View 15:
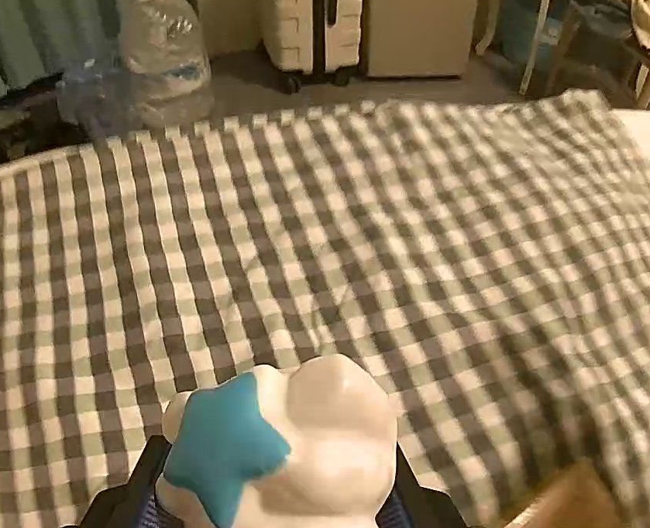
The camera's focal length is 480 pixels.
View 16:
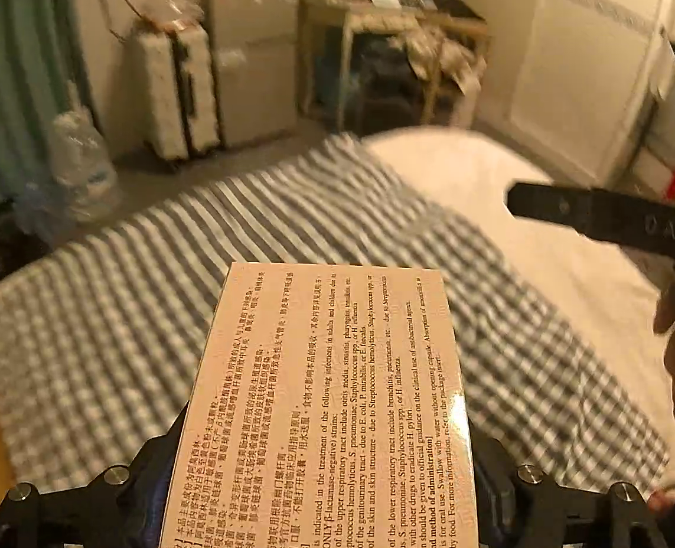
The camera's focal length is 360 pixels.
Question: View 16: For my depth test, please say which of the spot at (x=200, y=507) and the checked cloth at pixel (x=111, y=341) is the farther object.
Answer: the checked cloth at pixel (x=111, y=341)

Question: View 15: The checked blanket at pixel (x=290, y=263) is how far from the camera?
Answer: ~233 mm

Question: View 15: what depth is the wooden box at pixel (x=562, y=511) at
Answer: ~136 mm

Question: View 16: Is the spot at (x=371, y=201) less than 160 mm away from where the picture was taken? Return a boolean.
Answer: false

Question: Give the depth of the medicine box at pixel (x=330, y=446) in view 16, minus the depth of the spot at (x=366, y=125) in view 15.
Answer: -212 mm

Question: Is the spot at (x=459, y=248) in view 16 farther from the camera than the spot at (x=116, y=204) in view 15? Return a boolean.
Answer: true

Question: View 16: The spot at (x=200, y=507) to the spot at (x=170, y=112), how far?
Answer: ~1517 mm

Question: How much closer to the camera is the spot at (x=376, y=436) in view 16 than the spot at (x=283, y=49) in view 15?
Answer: 1281 mm

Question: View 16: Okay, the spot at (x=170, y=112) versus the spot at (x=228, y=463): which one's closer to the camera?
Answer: the spot at (x=228, y=463)

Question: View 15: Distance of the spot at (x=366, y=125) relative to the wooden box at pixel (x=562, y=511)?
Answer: ~241 mm

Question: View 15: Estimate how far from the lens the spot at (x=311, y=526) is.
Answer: ~72 mm

